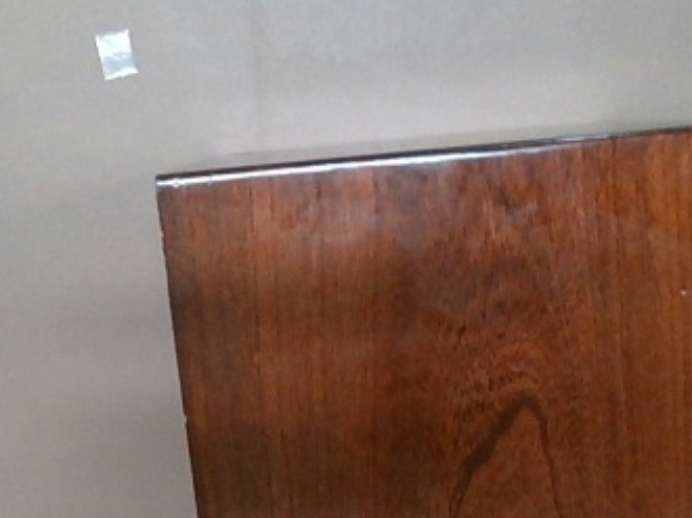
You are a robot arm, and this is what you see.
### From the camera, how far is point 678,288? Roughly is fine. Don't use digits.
Thirty-seven centimetres

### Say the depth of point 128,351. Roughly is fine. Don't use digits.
Fifty-eight centimetres

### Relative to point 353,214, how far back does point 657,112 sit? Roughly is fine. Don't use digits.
Twenty-one centimetres

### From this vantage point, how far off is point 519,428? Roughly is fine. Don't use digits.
Thirty-eight centimetres

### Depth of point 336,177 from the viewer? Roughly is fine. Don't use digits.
Thirty-six centimetres

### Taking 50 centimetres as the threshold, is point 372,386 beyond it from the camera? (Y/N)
N

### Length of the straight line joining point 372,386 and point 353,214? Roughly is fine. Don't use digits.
Eight centimetres

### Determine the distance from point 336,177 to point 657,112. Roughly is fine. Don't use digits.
Thirty centimetres

